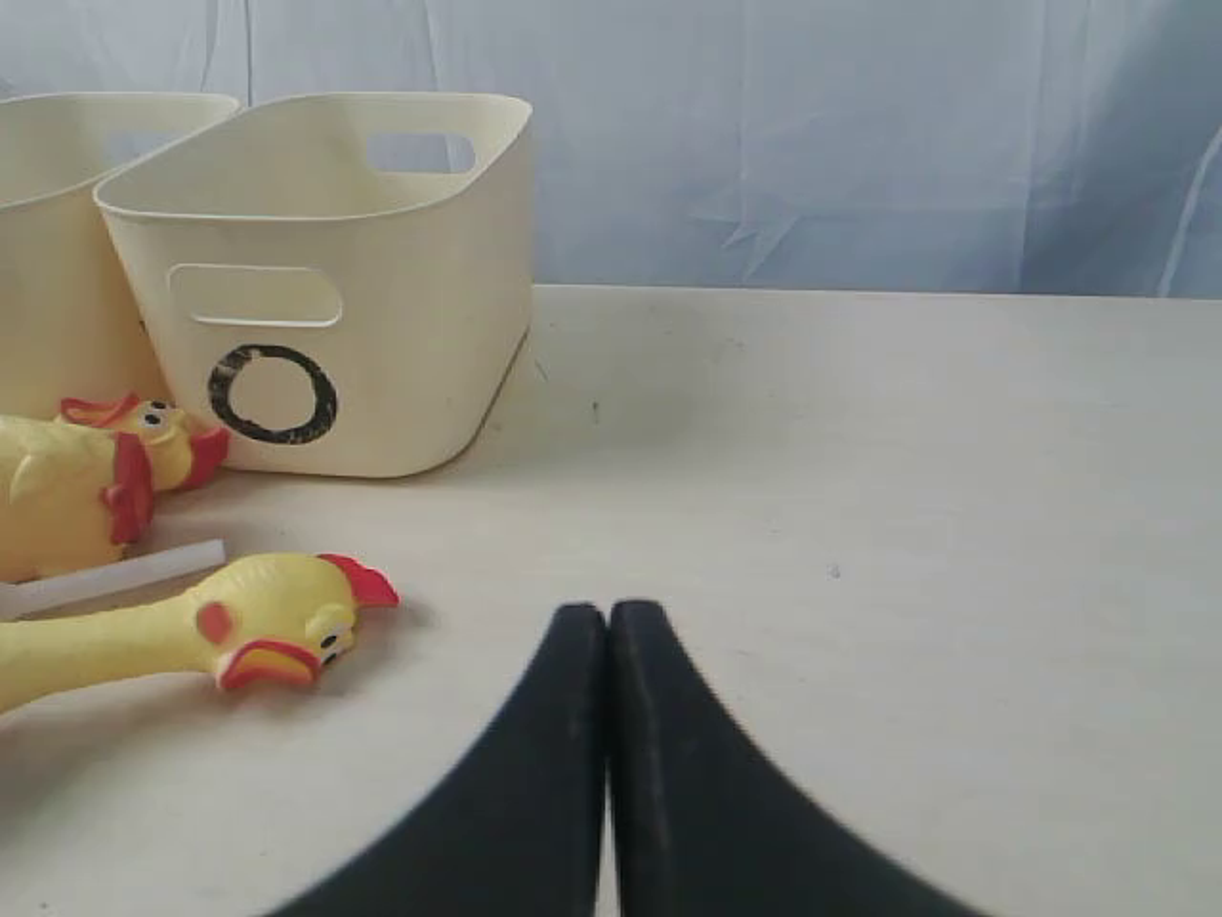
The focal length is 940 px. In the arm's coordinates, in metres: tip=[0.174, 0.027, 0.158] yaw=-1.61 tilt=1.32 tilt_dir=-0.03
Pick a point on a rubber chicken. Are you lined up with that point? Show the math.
Rubber chicken: pixel (273, 616)
Going straight down, the gripper lands: below the image
Error right in the image ≈ -0.124 m
Error up in the image ≈ 0.167 m
Image right, in the arm's axes = (cos(yaw), sin(yaw)) = (cos(-1.61), sin(-1.61)) = (-0.039, -0.999)
Image up, in the arm's axes = (-sin(yaw), cos(yaw)) = (0.999, -0.039)
Move = error right × image right + error up × image up = -0.124 × (-0.039, -0.999) + 0.167 × (0.999, -0.039) = (0.172, 0.117) m
Goal = tip + move = (0.174, 0.027) + (0.172, 0.117) = (0.346, 0.144) m
Length of the move = √(0.172² + 0.117²) = 0.208 m
Lined up (within 0.02 m)? 0.208 ≥ 0.02, so no
